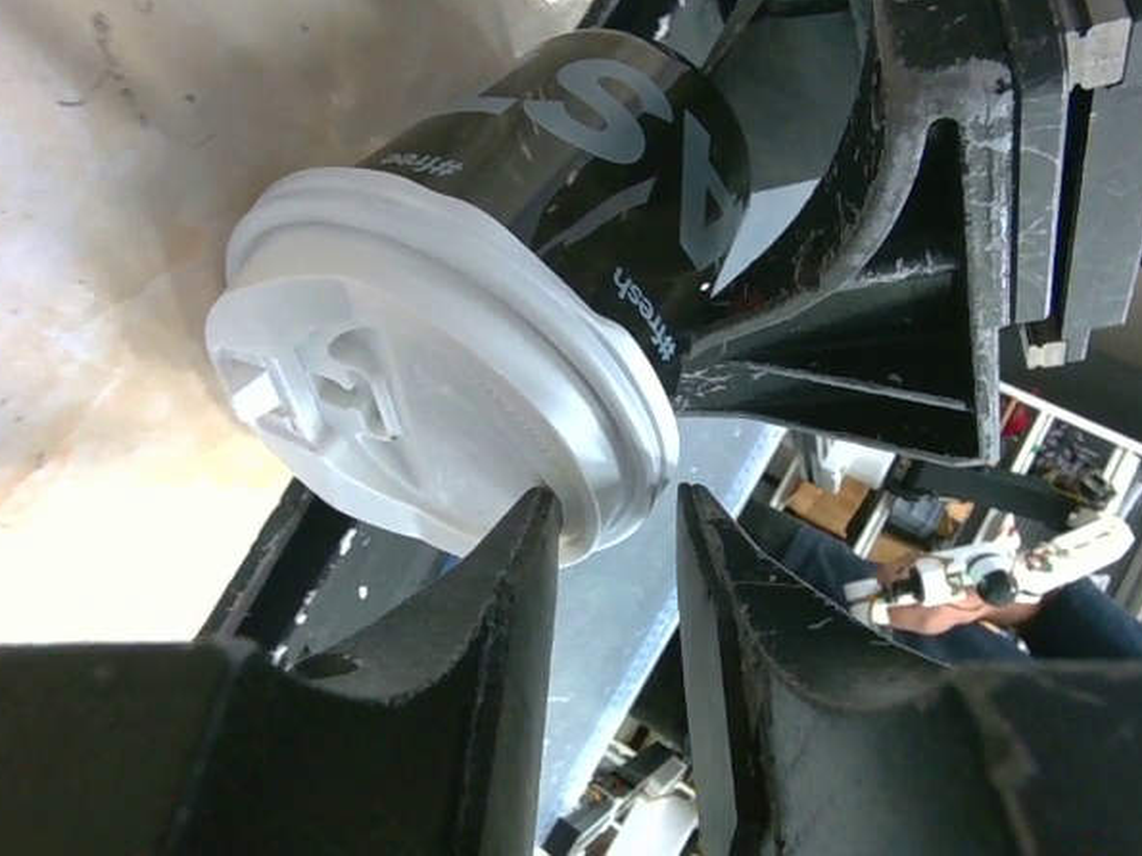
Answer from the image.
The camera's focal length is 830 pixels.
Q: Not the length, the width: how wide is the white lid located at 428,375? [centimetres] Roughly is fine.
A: The span of the white lid located at 428,375 from edge to edge is 8 cm.
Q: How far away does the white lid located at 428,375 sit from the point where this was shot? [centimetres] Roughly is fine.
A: From the lens, the white lid located at 428,375 is about 13 cm away.
